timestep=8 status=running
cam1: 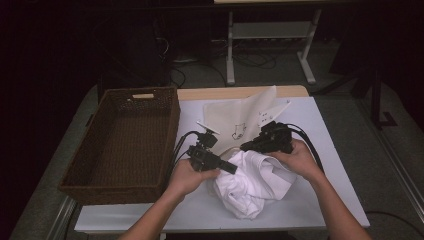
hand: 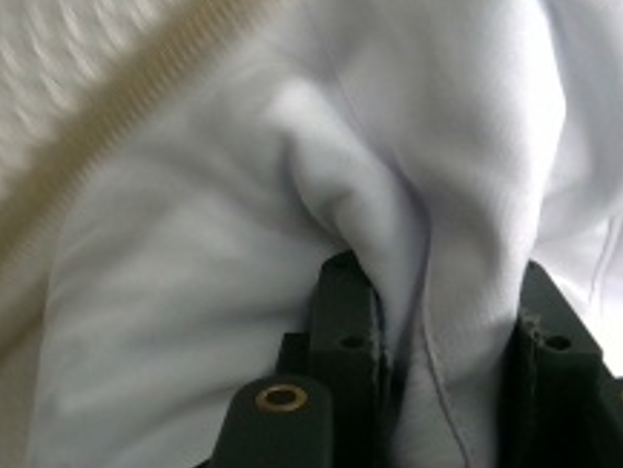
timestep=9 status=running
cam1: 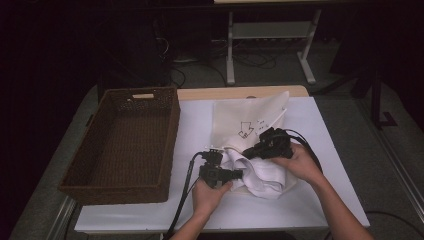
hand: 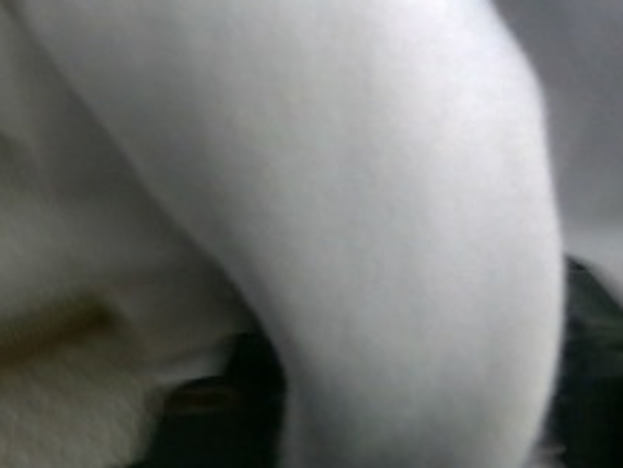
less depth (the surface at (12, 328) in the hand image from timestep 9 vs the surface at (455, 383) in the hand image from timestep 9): the surface at (455, 383) in the hand image from timestep 9
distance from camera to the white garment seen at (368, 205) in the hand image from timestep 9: 7.0 cm
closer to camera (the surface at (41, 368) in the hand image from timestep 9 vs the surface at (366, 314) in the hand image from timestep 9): the surface at (366, 314) in the hand image from timestep 9
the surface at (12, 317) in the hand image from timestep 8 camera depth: 16.3 cm
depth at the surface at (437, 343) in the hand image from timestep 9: 7.1 cm
